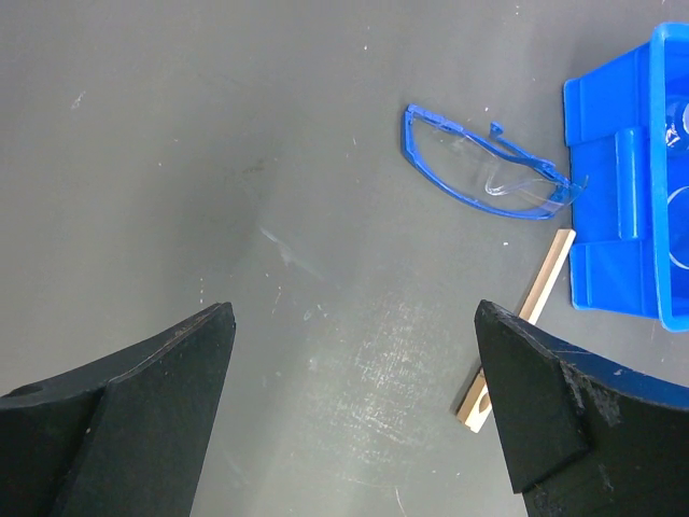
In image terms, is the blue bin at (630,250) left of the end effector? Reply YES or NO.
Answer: NO
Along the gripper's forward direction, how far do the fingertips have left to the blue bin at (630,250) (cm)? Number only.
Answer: 11
